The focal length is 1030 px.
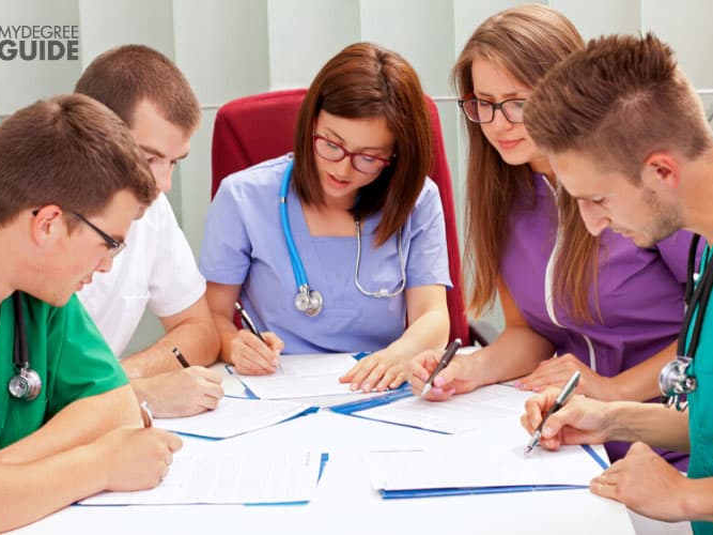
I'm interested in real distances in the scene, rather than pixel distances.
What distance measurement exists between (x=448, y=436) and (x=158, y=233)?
877mm

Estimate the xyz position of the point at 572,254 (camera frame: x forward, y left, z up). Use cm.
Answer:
(194, -41, 3)

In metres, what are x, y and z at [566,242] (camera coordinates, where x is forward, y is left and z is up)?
(1.96, -0.40, 0.05)

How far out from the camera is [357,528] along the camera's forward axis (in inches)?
49.8

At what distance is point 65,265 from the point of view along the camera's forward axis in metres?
1.36

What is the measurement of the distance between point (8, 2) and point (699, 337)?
2.63 metres

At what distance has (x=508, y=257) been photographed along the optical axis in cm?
208

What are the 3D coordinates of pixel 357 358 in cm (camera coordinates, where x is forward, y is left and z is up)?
(213, 0, -19)

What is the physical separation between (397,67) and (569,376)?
745 mm

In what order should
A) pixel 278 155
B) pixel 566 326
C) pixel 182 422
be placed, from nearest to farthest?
pixel 182 422
pixel 566 326
pixel 278 155

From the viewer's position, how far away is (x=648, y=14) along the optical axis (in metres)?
3.36

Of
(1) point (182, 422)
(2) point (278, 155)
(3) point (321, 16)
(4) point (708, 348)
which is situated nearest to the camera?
(4) point (708, 348)

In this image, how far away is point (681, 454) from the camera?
5.87 feet

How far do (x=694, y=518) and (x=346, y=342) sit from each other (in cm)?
106

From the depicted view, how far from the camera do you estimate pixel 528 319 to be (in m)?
2.11

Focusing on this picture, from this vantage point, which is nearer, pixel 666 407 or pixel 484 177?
pixel 666 407

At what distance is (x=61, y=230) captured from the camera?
134 centimetres

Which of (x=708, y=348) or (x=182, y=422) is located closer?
(x=708, y=348)

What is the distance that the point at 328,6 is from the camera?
131 inches

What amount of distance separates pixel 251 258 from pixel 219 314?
0.14 m

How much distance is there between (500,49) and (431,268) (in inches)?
21.6

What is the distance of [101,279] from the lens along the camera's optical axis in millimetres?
2088
